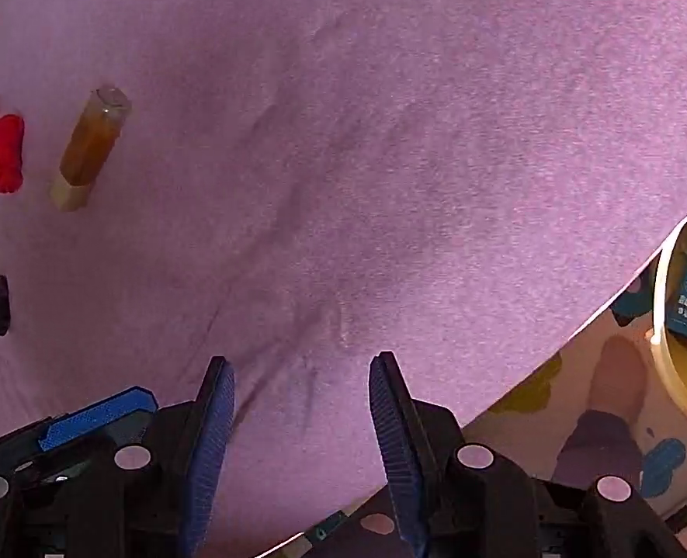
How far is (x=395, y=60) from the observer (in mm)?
217

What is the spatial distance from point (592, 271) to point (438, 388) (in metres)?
0.099

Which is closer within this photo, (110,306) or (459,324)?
(459,324)

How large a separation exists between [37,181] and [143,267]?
0.216 meters

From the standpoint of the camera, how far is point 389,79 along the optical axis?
0.220 meters

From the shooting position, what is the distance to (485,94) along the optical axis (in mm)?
201

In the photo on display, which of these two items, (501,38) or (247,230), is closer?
(501,38)

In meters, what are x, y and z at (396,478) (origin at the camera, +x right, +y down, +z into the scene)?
(0.012, 0.044, 0.098)

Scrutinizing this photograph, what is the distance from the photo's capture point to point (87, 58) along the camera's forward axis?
35.2 centimetres

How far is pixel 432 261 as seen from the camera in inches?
9.01

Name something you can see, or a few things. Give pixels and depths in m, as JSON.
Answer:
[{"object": "red wrapper", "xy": [1, 151], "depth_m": 0.420}]

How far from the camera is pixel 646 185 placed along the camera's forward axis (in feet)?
0.581

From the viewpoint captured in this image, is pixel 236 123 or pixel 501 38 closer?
pixel 501 38

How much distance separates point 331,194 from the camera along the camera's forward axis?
0.248 m

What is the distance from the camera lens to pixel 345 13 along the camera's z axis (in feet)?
0.736

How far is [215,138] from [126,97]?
111mm

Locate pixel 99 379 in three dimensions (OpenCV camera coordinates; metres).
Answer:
(-0.231, 0.100, 0.408)

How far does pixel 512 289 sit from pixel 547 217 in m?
0.037
